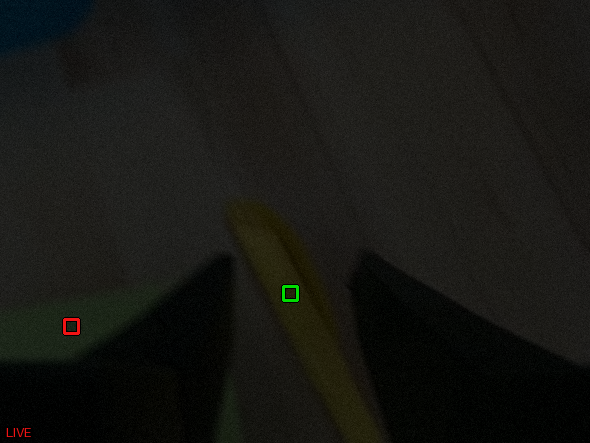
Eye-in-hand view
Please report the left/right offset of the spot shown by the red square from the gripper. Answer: 6.5 centimetres left
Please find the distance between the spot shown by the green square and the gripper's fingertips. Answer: 3.1 centimetres
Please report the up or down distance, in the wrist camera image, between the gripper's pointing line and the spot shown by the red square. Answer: 2.6 centimetres down
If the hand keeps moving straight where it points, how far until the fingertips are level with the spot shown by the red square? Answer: 1.3 centimetres
